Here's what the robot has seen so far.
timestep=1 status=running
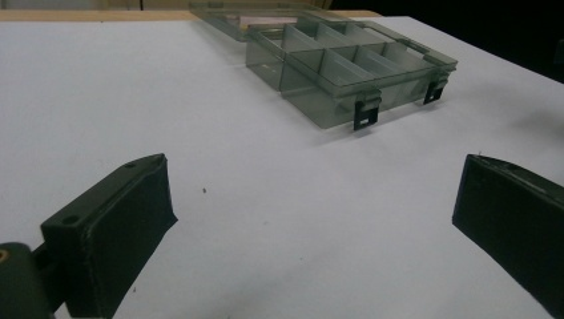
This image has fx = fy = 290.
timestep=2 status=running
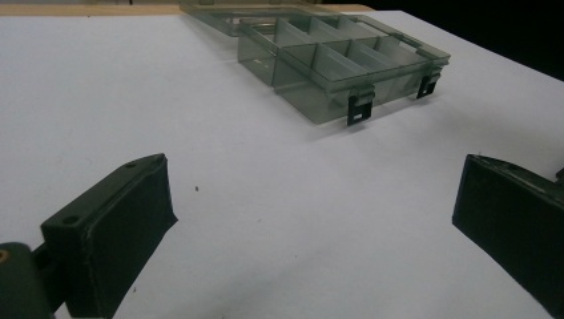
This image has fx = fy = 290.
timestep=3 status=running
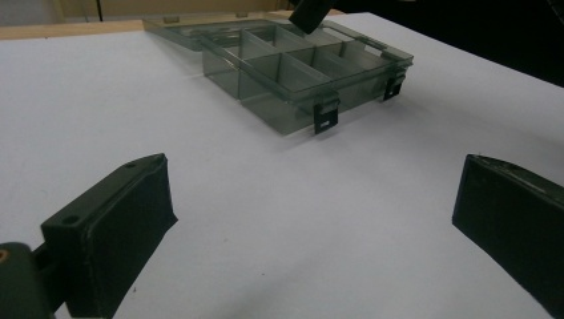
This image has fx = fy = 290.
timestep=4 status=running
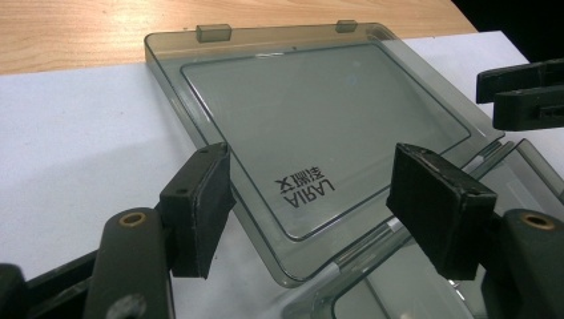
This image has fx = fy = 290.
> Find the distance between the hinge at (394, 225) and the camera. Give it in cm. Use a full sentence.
From the lens, the hinge at (394, 225) is about 10.0 cm away.
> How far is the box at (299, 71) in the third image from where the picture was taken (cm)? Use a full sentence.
Looking through the camera, the box at (299, 71) in the third image is about 26.1 cm away.
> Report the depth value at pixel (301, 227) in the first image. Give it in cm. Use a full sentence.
From where the picture was taken, pixel (301, 227) in the first image is about 16.9 cm away.
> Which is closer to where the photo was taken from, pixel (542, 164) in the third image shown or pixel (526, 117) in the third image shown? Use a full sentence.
Of pixel (542, 164) in the third image shown and pixel (526, 117) in the third image shown, the shallower in depth is pixel (542, 164) in the third image shown.
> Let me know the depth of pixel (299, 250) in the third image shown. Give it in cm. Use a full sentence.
Seen from the camera, pixel (299, 250) in the third image shown lies at a depth of 16.5 cm.
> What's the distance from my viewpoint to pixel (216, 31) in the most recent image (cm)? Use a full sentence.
Pixel (216, 31) in the most recent image sits 16.5 cm from the camera.
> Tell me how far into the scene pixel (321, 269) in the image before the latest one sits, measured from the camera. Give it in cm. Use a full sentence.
The depth of pixel (321, 269) in the image before the latest one is 15.8 cm.
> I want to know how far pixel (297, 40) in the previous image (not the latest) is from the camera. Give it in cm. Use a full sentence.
Seen from the camera, pixel (297, 40) in the previous image (not the latest) lies at a depth of 31.5 cm.
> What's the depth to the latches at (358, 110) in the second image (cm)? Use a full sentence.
The latches at (358, 110) in the second image is at a depth of 24.0 cm.
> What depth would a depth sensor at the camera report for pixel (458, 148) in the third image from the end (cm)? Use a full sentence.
The depth at pixel (458, 148) in the third image from the end is 26.1 cm.
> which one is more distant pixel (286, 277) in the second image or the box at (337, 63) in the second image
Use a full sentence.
Between pixel (286, 277) in the second image and the box at (337, 63) in the second image, the object deeper in the scene is the box at (337, 63) in the second image.
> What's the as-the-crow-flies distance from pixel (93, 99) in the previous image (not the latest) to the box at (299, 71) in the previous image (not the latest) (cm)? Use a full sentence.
The Euclidean distance from pixel (93, 99) in the previous image (not the latest) to the box at (299, 71) in the previous image (not the latest) measures 17.8 cm.
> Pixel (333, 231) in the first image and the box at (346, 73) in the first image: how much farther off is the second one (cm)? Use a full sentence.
Measured from the camera, the box at (346, 73) in the first image sits behind pixel (333, 231) in the first image by 9.0 cm.
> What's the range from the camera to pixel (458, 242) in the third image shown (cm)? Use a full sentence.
Looking through the camera, pixel (458, 242) in the third image shown is about 18.8 cm away.
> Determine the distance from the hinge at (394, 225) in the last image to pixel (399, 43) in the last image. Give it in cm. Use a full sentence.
In the real scene, the hinge at (394, 225) in the last image and pixel (399, 43) in the last image are separated by 21.6 cm, point to point.
